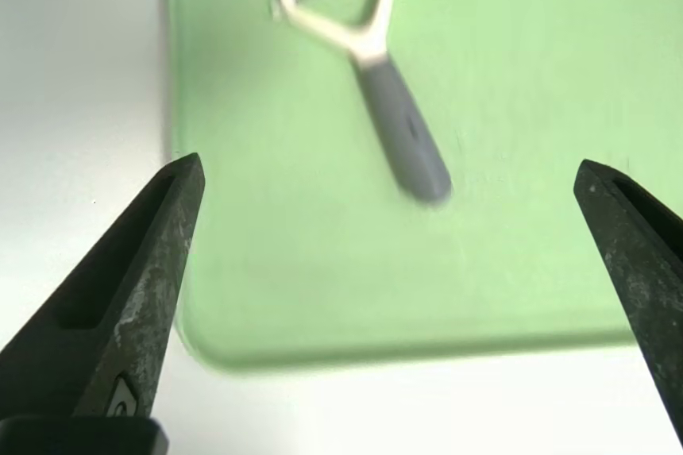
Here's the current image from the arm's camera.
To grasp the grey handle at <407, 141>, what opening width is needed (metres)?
0.027 m, roughly.
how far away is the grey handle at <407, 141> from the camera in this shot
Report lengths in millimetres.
276 mm, roughly.
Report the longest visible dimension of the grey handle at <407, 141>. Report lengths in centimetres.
Looks like 8.3 cm.
